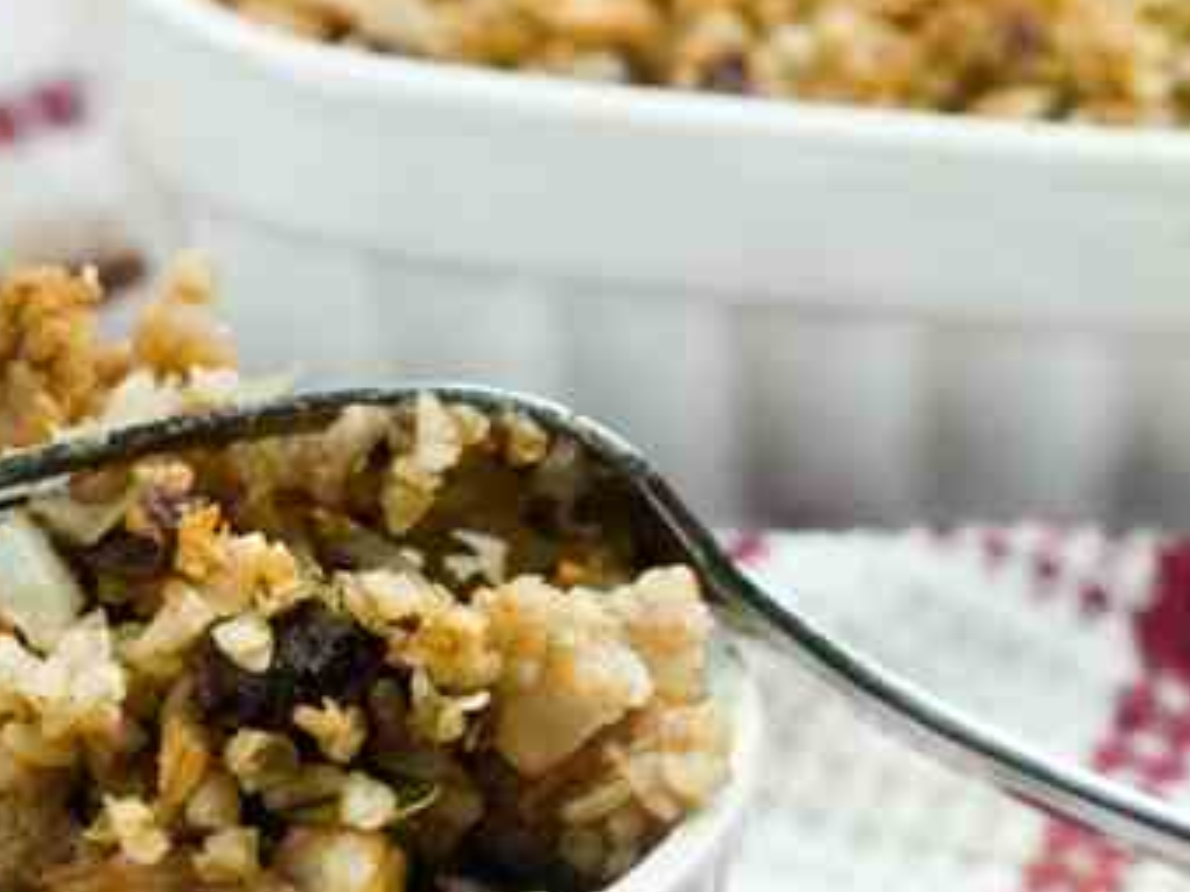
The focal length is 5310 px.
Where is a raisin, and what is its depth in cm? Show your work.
Pixel: (292, 669)
Edge pixels: (201, 704), (379, 641)
Size in pixels = sqrt((379 - 201)^2 + (704 - 641)^2) = 189 px
Actual size: about 1.6 cm
Distance = focal length * actual size / size in pixels = 5310 * 1.6 / 189 = 45.0 cm
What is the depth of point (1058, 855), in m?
0.56
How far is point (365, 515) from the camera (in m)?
0.48
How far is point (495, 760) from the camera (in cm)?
46.4
